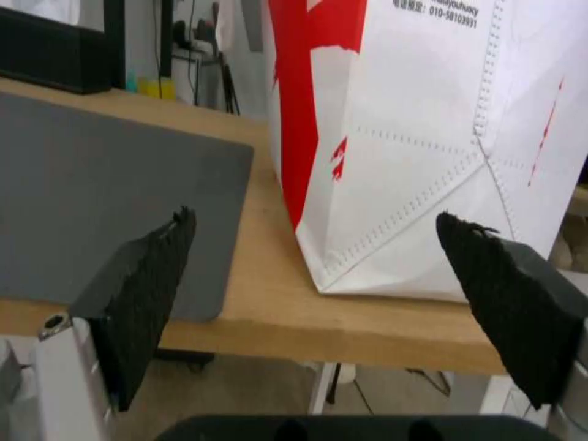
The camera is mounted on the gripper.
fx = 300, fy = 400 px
Estimate the distance between the camera and point 264,297.
approximately 21.2cm
Estimate the distance between the camera and point 225,384.
approximately 114.4cm
Estimate the distance between the camera and point 327,154.
approximately 21.2cm
